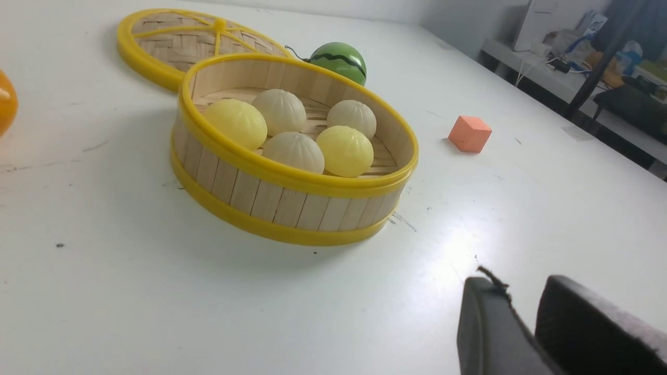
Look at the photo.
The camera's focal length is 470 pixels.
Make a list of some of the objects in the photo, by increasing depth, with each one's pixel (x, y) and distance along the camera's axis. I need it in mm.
- orange round object: [9, 102], 335 mm
- yellow bamboo steamer basket: [257, 195], 355 mm
- yellow bun: [239, 121], 385 mm
- yellow bun: [347, 152], 409 mm
- yellow bamboo steamer lid: [161, 45], 530 mm
- green watermelon: [342, 59], 561 mm
- orange cube: [471, 134], 609 mm
- white box: [536, 23], 1268 mm
- clear plastic bag: [560, 45], 1365 mm

